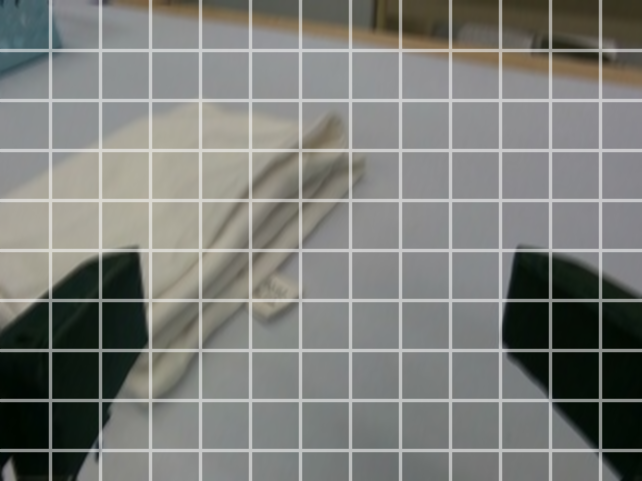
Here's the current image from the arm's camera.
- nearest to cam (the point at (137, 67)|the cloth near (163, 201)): cloth near (163, 201)
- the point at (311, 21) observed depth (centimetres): 146.6
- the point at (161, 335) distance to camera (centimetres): 16.5
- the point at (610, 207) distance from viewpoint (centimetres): 23.0
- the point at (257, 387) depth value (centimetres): 15.8
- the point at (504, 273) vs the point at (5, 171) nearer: point at (504, 273)
